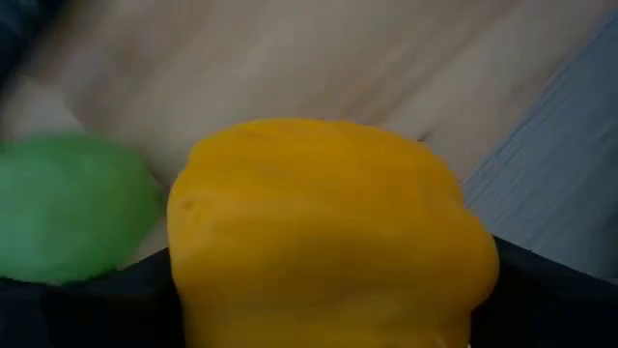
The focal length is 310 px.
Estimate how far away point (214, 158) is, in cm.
7.7
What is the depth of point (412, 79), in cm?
17.3
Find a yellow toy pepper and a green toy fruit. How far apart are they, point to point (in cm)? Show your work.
Yellow toy pepper: at (328, 232), depth ≈ 6.3 cm
Green toy fruit: at (67, 209), depth ≈ 15.3 cm
Difference in the image plane ≈ 12.4 cm
Depth difference = 15.3 − 6.3 = 9.0 cm
Straight-line distance = √(difference in the image plane² + depth difference²) = √(12.4² + 9.0²) = 15.3 cm
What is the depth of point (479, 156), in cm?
17.4
